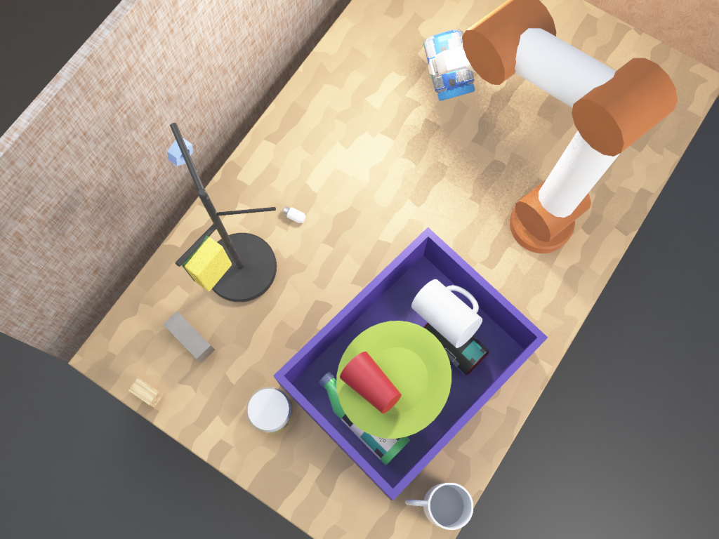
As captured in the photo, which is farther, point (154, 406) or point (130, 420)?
point (130, 420)

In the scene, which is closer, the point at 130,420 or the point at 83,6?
the point at 130,420

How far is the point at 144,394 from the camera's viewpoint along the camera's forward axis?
1.413m

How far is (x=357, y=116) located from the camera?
1.626 metres

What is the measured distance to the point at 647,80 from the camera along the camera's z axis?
103.1 centimetres

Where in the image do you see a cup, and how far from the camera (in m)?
[370,382], 1.325 m

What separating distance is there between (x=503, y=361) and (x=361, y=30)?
797 millimetres

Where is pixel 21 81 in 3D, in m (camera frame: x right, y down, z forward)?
(-1.054, -0.585, 2.349)

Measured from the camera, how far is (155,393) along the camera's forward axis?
1.413 meters

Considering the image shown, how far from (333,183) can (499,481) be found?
0.954 meters

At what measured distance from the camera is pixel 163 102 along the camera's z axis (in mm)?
1376

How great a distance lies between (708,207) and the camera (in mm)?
2225

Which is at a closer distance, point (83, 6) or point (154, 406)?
point (154, 406)

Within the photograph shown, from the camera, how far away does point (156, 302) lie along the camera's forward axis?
4.942ft

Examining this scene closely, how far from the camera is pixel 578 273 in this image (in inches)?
59.95

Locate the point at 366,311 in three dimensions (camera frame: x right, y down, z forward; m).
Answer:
(0.015, 0.083, 1.498)

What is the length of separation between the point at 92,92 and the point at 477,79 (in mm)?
839

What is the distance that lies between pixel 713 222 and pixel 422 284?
116.0 centimetres
